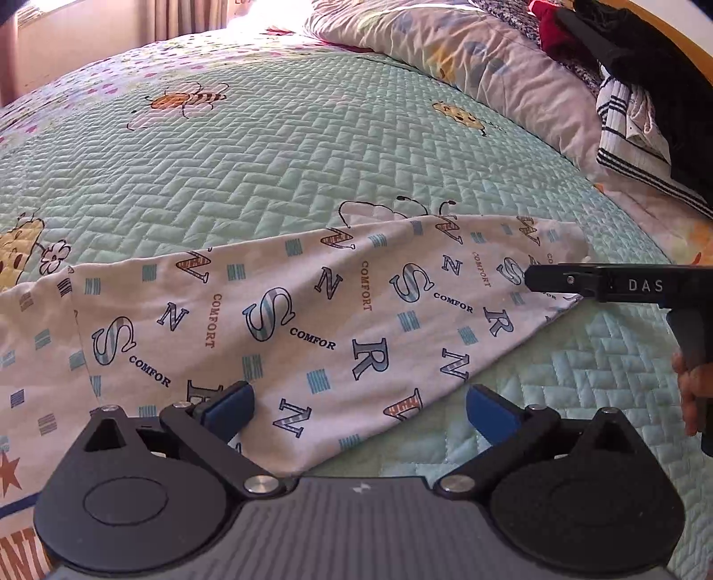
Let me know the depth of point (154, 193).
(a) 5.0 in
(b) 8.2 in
b
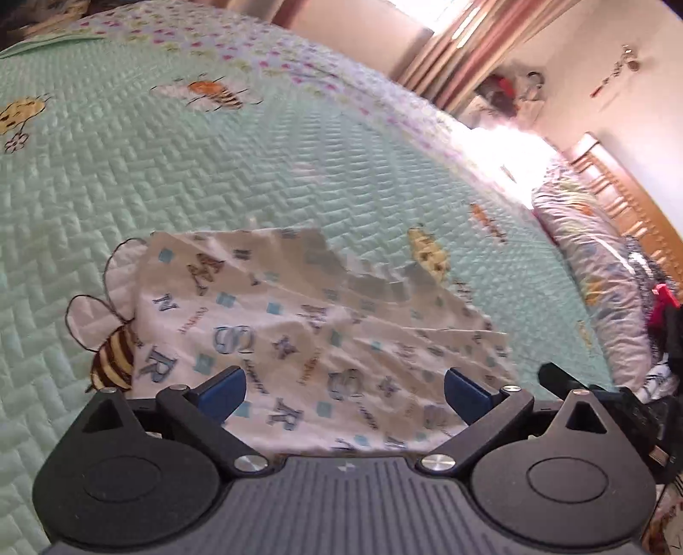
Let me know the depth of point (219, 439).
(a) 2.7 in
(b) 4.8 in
a
